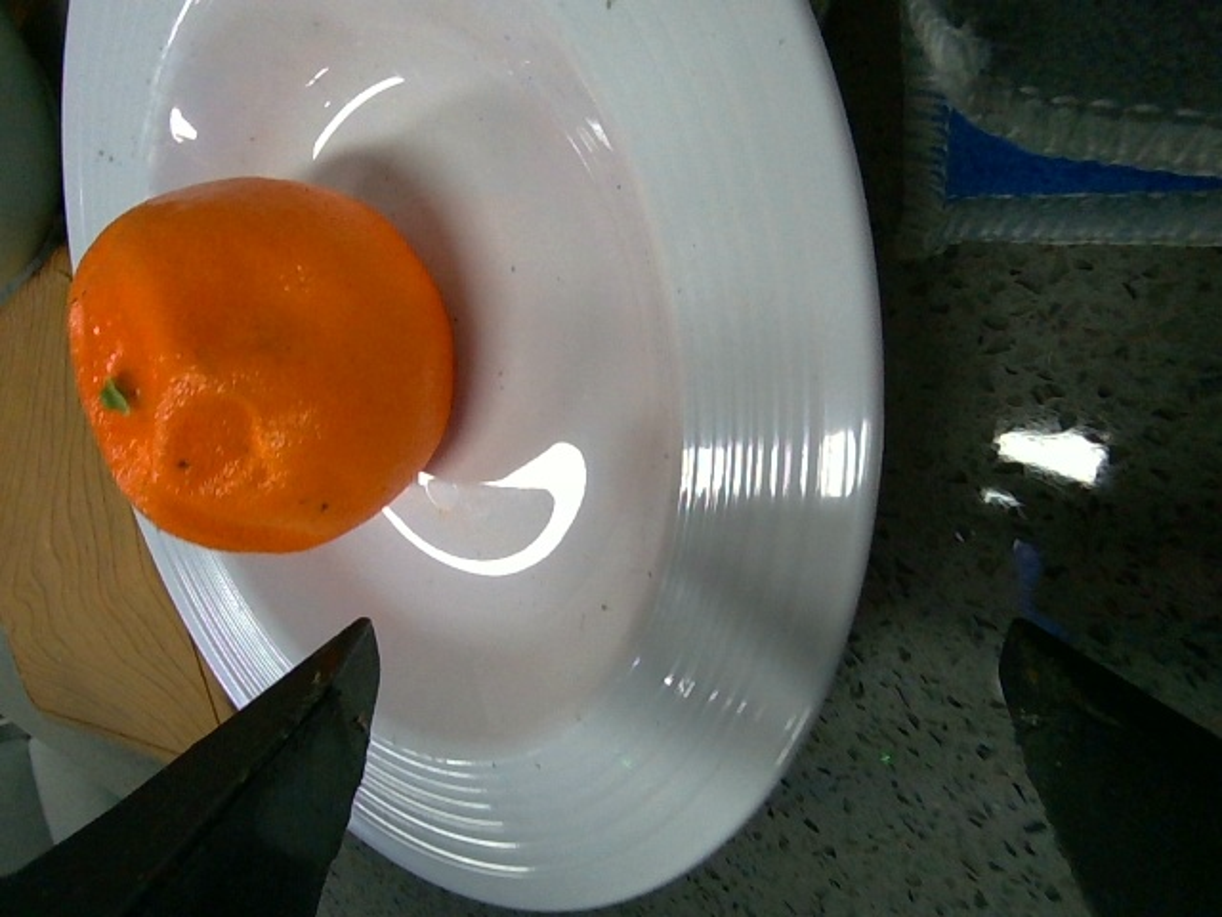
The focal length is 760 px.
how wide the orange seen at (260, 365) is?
around 7.1 cm
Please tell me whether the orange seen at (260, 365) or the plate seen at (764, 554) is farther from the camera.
the orange
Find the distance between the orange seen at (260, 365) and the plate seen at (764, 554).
around 8.8 cm
